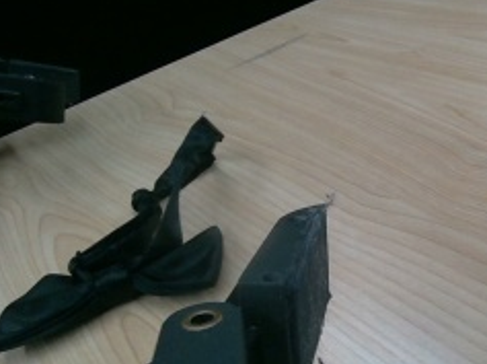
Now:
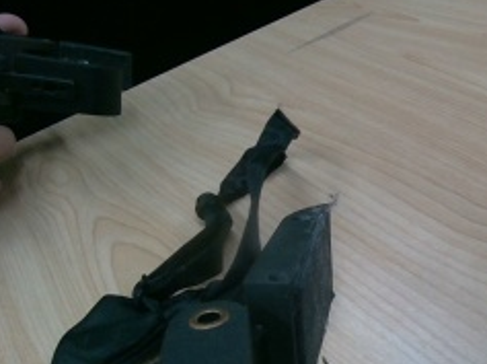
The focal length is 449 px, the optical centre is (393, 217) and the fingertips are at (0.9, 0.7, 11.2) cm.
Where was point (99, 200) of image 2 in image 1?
[46, 200]
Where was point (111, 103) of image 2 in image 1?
[55, 112]
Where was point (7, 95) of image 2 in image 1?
out of view
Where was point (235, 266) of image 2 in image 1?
[154, 244]
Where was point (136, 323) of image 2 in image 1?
[71, 292]
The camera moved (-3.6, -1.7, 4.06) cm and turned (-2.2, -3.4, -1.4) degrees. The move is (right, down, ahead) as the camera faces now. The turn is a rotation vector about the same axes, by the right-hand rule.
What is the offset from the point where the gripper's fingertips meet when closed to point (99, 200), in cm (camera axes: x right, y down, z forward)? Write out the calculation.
In image 1: (46, 200)
Lens distortion: small
Without the rotation = (46, 200) rotated by (2.2, 3.4, 1.4) degrees = (87, 176)
Parallax in y = 176 − 200 = -24 px
Pixels from centre = 176 − 217 = -41 px
Depth = (focal length × move down − pixels from centre × move ahead) ÷ parallax = (449 × (-1.7) − (-41) × 4.06) ÷ (-24) = (-763.3 − (-166.46)) ÷ (-24) = -596.84 ÷ (-24) = 24.9 cm
Right of the camera ≈ -16.5 cm
Down from the camera ≈ -1.0 cm
From the fingertips = (right, down, depth) − fingertips = (-16.5, -1.0, 24.9) − (0.9, 0.7, 11.2) = (-17.4, -1.7, 13.7) cm
If I closed now, would that point be between the fingertips? no
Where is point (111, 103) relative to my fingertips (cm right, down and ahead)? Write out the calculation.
In image 1: (55, 112)
Lens distortion: small, but the shift is too small to rely on once the turn is undone
Depth by eye ≈ 21.6 cm
Right of the camera = (x − centre x) × depth ÷ focal length = (111 − 393) × 21.6 ÷ 449 = -13.6 cm
Down from the camera = (y − centre y) × depth ÷ focal length = (103 − 217) × 21.6 ÷ 449 = -5.5 cm
From the fingertips = (right, down, depth) − fingertips = (-13.6, -5.5, 21.6) − (0.9, 0.7, 11.2) = (-14.5, -6.2, 10.4) cm
If I closed now, would that point be between the fingertips? no
